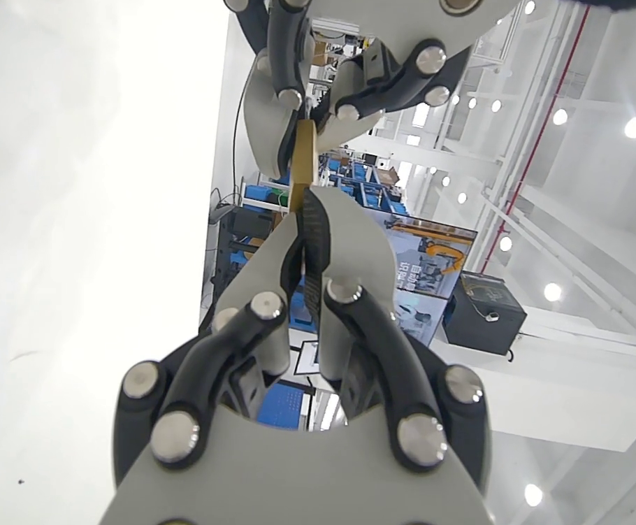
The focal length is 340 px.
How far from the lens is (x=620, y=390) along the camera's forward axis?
347.8 centimetres

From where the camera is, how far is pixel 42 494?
0.250 metres

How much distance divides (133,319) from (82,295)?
0.094 metres

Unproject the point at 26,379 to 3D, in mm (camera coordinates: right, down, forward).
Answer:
(-188, 78, 203)

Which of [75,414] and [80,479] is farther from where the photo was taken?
[80,479]

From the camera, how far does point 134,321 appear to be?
330mm

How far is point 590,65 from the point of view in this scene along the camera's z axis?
4.491 meters

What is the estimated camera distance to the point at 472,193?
643.0 centimetres

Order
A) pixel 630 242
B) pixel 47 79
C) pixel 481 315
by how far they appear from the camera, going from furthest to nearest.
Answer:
pixel 630 242
pixel 481 315
pixel 47 79

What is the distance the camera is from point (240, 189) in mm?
3226

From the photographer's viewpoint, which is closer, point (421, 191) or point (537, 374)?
point (537, 374)

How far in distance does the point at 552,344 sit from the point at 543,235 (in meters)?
2.200

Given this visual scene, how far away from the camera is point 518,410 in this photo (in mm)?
3666

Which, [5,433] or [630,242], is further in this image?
[630,242]

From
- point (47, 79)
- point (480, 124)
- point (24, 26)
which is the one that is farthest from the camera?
point (480, 124)

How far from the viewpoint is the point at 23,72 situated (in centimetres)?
13.4

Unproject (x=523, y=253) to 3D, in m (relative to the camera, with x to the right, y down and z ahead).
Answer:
(3.308, -0.158, 5.505)

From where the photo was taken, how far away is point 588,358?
3514mm

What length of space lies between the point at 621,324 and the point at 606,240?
3.214ft

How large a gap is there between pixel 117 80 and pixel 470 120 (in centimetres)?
729.5

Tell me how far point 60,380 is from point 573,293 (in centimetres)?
570.2

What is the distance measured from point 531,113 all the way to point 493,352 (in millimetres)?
4057

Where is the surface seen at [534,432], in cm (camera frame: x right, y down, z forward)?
(229.1, 178.1, 380.9)
